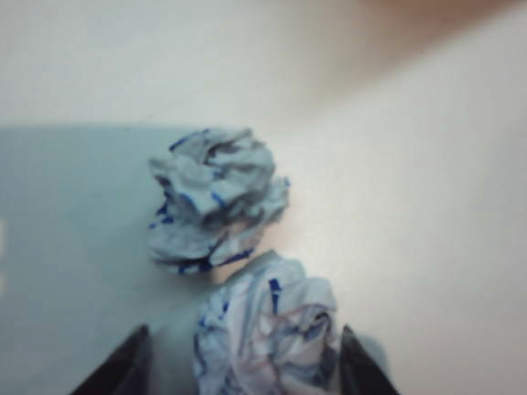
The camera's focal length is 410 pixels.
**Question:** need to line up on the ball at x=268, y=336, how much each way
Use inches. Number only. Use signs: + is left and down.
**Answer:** -0.2, -0.2

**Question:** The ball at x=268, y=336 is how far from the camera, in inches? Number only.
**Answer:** 3.6

